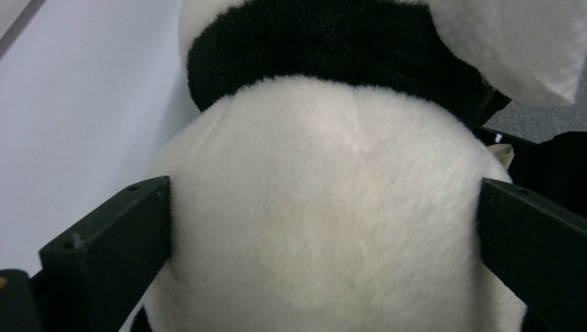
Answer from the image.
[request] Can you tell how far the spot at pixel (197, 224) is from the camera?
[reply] 85 millimeters
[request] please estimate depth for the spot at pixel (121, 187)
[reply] 174 millimeters
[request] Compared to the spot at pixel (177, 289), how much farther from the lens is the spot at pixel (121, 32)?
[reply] 120 millimeters
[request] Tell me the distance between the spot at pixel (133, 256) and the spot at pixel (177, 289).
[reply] 23 millimeters
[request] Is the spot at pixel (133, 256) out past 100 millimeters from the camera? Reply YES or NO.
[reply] NO
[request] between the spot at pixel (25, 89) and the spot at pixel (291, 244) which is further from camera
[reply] the spot at pixel (25, 89)
